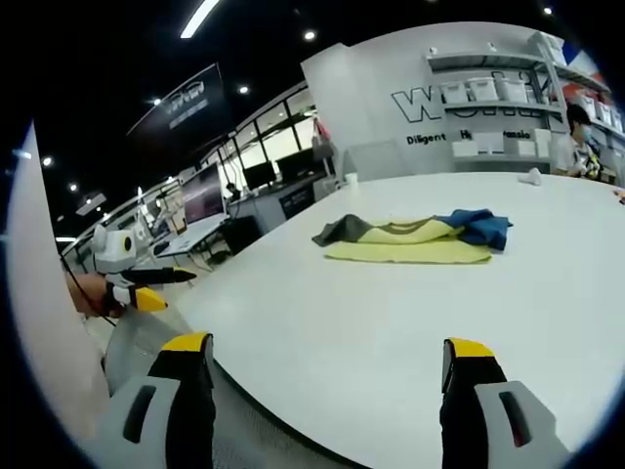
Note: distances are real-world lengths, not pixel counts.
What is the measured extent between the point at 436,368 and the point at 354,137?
2.813 meters

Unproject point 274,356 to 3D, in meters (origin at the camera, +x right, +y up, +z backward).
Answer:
(-0.073, -0.164, -0.267)

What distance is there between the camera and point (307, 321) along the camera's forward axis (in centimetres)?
31.8

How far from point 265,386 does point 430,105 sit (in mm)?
2908

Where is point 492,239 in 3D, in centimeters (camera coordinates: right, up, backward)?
(31.9, 0.9, -29.8)

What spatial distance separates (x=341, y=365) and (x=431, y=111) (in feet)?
9.211

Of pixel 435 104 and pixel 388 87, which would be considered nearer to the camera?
pixel 435 104

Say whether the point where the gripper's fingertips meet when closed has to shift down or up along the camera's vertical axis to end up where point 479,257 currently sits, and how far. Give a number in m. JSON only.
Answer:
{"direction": "up", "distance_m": 0.032}

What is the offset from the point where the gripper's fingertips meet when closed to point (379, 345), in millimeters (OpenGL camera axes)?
(59, -74, -109)

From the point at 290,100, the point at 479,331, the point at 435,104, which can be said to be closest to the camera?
the point at 479,331

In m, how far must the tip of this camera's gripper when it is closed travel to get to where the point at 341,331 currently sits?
0.168

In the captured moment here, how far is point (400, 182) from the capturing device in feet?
3.196

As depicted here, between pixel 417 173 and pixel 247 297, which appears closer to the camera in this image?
pixel 247 297

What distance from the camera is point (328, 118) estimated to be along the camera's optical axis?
248.2 cm

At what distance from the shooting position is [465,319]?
216 millimetres

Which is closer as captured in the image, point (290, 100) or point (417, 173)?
point (417, 173)

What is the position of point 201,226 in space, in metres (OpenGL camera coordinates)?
(-0.518, 0.078, -0.761)

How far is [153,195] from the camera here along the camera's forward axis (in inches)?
168.94

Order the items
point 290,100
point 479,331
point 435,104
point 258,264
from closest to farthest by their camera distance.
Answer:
point 479,331
point 258,264
point 435,104
point 290,100

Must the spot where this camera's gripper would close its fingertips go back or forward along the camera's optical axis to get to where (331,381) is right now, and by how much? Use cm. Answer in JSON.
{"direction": "forward", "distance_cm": 8.1}

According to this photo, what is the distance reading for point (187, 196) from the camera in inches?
32.97

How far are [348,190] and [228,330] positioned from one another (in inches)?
38.45

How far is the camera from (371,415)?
0.154 meters

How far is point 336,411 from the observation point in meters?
0.170

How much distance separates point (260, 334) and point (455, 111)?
9.287 feet

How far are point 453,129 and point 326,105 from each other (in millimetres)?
1711

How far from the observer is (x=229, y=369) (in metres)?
0.256
